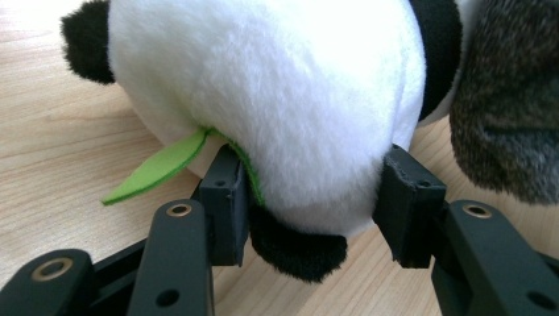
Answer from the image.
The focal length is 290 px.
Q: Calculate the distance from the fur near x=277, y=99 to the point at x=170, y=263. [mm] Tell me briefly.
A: Somewhere around 47 mm.
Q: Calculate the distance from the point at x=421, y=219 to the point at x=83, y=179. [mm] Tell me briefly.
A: Somewhere around 138 mm.
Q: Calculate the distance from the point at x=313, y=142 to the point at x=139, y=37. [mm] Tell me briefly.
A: Somewhere around 57 mm.
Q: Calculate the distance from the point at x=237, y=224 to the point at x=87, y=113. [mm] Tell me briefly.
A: Somewhere around 120 mm.
